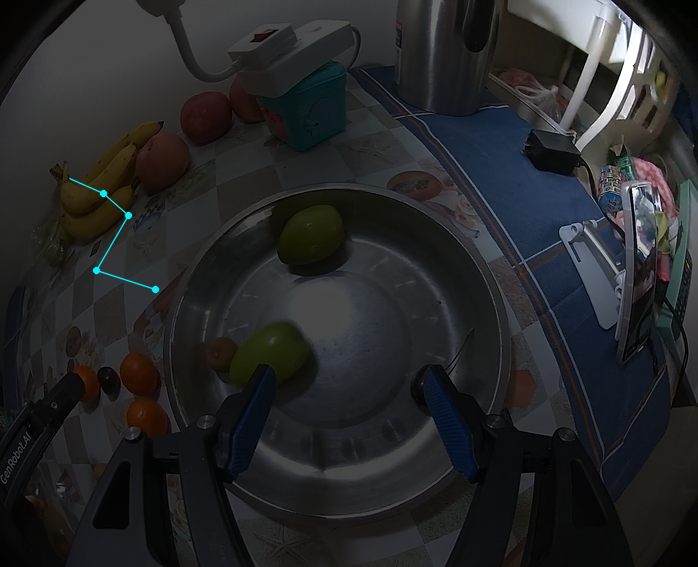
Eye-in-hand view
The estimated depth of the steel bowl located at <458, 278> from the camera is 174 mm.
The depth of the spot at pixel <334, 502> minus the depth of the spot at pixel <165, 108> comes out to -120 mm.
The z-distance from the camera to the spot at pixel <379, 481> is 142 mm.
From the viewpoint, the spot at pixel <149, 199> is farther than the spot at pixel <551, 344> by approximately 84 mm.
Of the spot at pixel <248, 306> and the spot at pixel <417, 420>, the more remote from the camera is the spot at pixel <248, 306>.
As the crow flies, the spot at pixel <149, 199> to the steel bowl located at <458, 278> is 354 mm.
